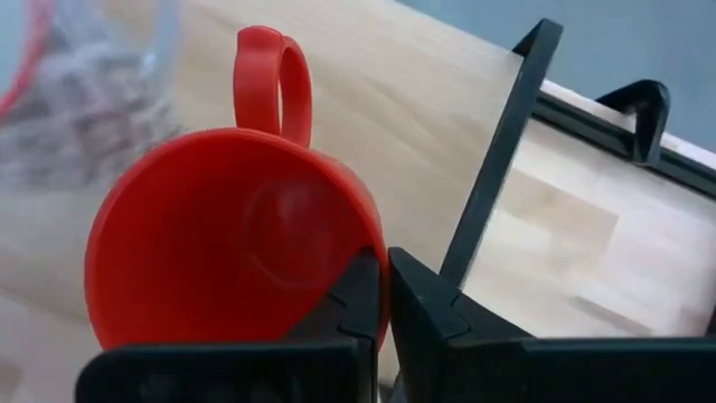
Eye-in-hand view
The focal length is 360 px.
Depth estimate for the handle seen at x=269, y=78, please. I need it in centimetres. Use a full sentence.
The handle seen at x=269, y=78 is at a depth of 10.1 centimetres.
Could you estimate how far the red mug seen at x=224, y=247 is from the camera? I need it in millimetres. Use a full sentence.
The range from the camera to the red mug seen at x=224, y=247 is 142 millimetres.
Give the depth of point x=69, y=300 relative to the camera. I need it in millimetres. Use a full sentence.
The range from the camera to point x=69, y=300 is 325 millimetres.
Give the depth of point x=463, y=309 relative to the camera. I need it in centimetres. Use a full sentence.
In this image, the depth of point x=463, y=309 is roughly 6.7 centimetres.
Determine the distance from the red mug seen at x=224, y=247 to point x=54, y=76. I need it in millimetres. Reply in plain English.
Straight-line distance, the red mug seen at x=224, y=247 to point x=54, y=76: 153 millimetres.
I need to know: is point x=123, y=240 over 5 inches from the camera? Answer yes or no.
No
